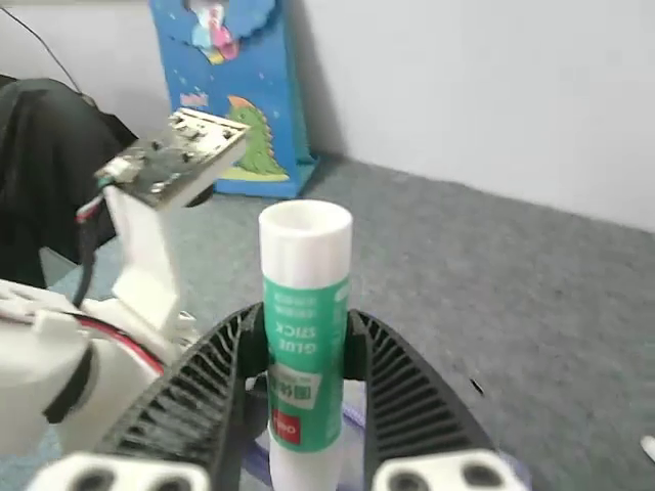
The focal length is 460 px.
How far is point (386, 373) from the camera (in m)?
0.103
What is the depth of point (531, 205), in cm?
51.0
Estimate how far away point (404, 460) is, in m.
0.078
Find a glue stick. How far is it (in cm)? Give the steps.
Position in the image: (304, 327)
Opposite edges: (267, 345), (344, 345)
Size in the image = 344 - 267 = 77 px
Actual size ≈ 2.0 cm
Depth = focal length × actual size / size in the image = 460 × 2.0 / 77 = 11.9 cm
